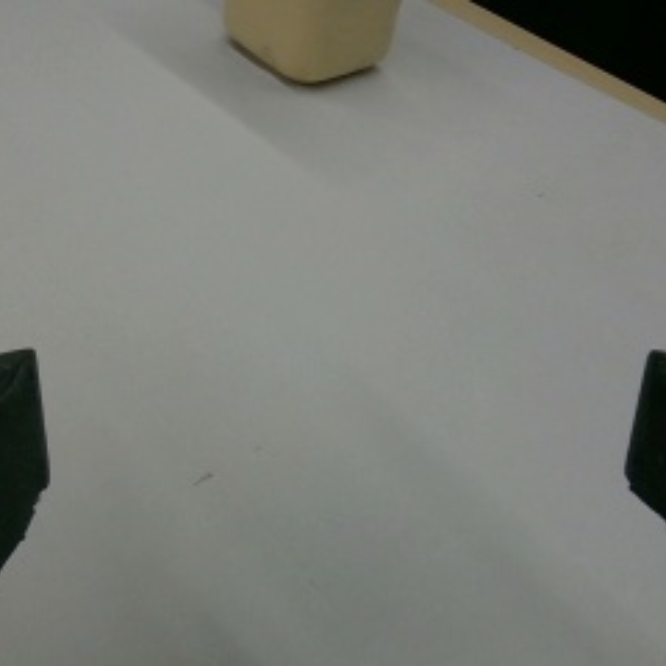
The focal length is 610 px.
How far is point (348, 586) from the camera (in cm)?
16.4
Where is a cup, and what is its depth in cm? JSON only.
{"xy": [312, 34], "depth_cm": 30.9}
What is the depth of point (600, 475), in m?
0.200
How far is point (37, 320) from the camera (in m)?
0.205
